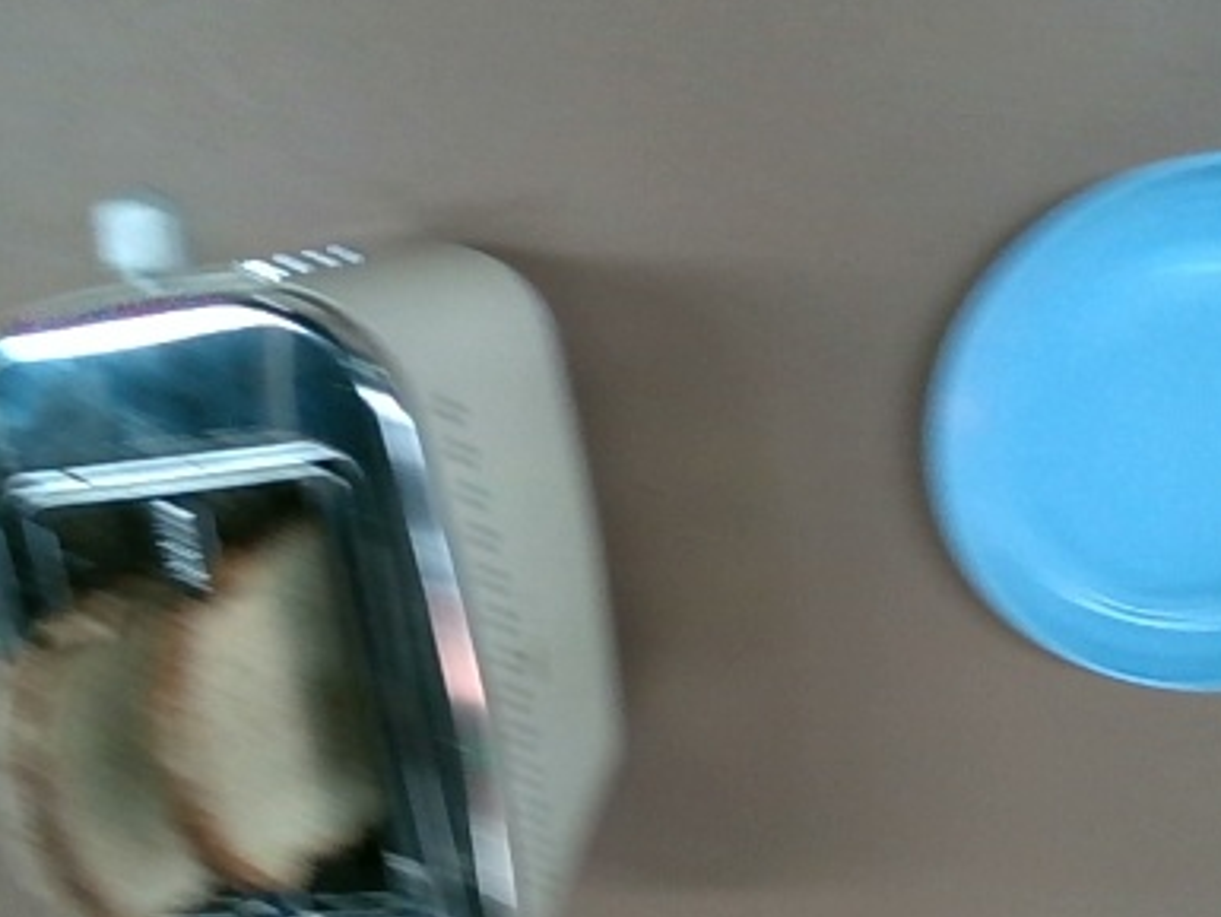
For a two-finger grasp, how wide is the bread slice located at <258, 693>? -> About 6cm, judging by the image.
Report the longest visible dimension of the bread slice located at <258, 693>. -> I'd say 10cm.
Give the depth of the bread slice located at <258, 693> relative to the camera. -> I'd estimate 34cm.
